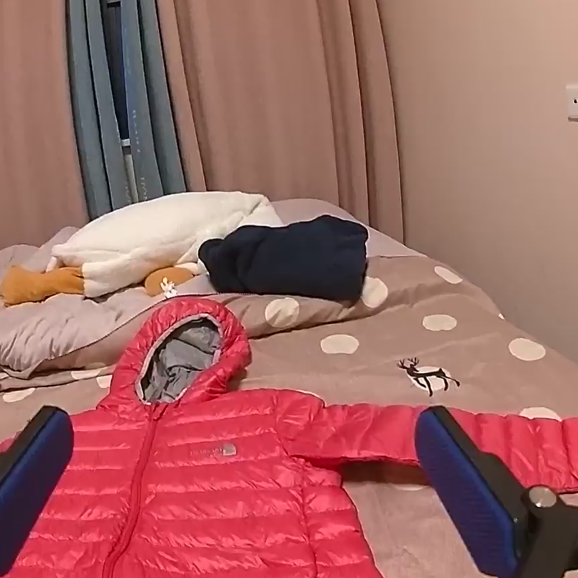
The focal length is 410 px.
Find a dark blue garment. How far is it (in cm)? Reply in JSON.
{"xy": [319, 256], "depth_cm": 75.9}
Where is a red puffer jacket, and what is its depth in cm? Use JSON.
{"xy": [193, 574], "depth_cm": 27.6}
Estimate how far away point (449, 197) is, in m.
1.270
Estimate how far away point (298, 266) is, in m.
0.753
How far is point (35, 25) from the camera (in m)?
1.122
